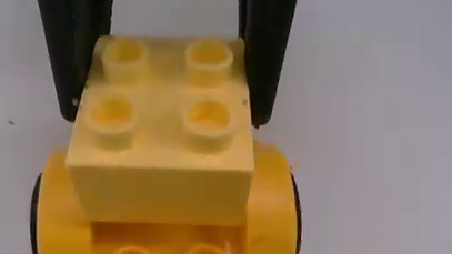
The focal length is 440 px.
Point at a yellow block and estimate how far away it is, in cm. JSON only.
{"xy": [161, 149], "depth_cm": 7.5}
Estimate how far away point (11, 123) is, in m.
0.144
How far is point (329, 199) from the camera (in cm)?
13.1
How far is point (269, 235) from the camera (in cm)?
9.2
